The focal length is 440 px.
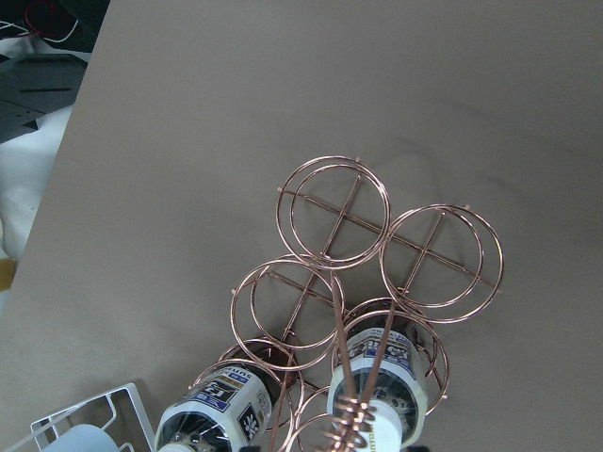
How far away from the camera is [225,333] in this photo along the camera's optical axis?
1.534 feet

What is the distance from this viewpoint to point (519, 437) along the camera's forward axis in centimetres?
42.2

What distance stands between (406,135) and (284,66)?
13.9cm

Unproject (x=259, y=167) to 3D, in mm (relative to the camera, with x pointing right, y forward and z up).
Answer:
(-43, 448, 63)

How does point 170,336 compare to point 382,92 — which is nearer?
point 382,92

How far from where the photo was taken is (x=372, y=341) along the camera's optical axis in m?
0.360

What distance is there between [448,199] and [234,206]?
0.702ft

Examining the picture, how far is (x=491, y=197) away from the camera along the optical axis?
41.1cm

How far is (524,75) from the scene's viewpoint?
1.308ft

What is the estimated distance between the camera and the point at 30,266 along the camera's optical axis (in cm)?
50.3

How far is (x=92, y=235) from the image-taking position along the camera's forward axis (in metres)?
0.486

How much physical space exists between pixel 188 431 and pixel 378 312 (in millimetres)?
192

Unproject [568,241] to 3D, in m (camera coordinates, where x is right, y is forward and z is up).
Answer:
(0.245, 0.402, -0.012)

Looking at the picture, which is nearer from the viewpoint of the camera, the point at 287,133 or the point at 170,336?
the point at 287,133

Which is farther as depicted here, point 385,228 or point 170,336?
point 170,336

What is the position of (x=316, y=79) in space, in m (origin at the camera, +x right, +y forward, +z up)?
(0.014, 0.431, 0.147)

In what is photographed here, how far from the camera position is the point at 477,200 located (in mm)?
414

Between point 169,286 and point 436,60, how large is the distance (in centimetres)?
35.5

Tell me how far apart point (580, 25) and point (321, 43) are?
0.232 meters

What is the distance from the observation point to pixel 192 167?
46.0 cm

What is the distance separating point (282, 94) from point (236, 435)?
312mm
